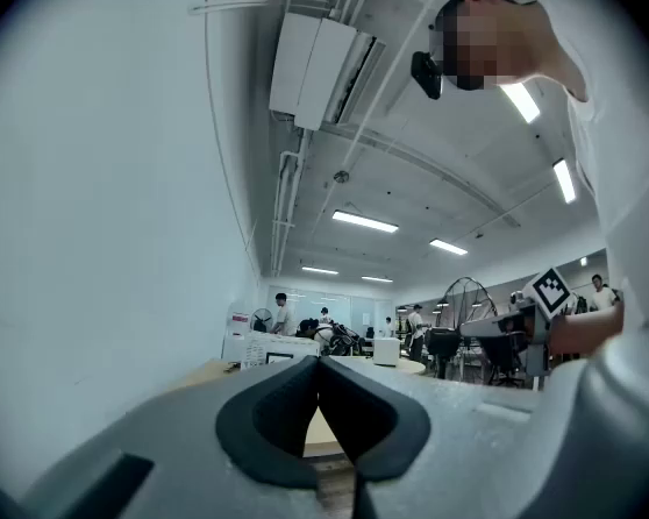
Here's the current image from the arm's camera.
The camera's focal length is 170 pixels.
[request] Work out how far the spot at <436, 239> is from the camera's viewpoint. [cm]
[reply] Along the camera's viewing axis, the spot at <436, 239> is 344cm out.
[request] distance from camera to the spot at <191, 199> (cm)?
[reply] Relative to the camera, the spot at <191, 199> sits at a depth of 82cm.
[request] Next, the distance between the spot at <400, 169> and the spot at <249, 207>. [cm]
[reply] The 3D distance between the spot at <400, 169> and the spot at <249, 207> comes to 259cm.
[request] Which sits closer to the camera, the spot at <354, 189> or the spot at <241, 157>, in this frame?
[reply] Between the spot at <241, 157> and the spot at <354, 189>, the nearer to the camera turns out to be the spot at <241, 157>.
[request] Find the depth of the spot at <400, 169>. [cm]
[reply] The depth of the spot at <400, 169> is 279cm.
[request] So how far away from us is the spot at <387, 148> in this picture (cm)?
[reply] The range from the camera to the spot at <387, 148> is 211cm.
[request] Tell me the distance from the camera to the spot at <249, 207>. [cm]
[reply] From the lens, the spot at <249, 207> is about 239cm away.
